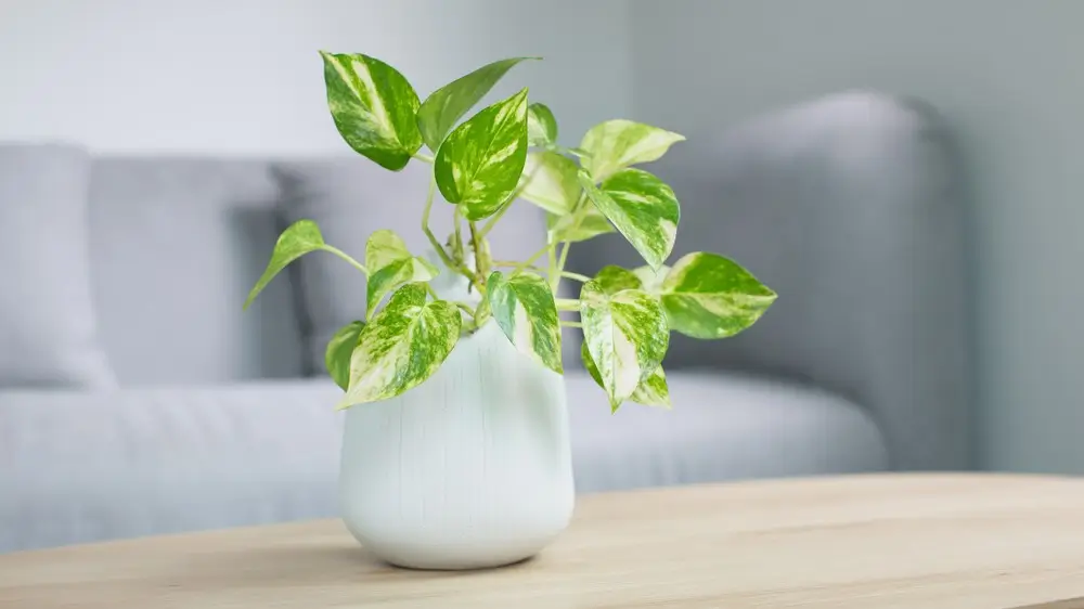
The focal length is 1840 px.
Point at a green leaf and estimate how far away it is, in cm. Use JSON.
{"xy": [485, 157], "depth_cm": 106.9}
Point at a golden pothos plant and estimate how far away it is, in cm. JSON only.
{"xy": [514, 286], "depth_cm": 107.2}
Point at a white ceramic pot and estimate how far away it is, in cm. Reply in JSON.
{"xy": [461, 462], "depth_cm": 109.7}
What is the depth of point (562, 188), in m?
1.190
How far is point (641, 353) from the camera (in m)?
1.074
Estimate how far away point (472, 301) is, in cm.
114.6
